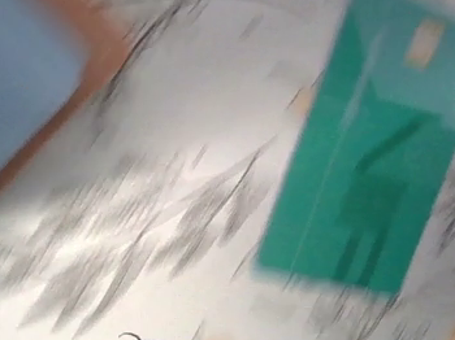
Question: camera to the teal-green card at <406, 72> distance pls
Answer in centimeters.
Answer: The camera is 15.7 centimeters from the teal-green card at <406, 72>.

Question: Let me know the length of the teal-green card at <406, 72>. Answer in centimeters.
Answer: Looks like 8.3 centimeters.

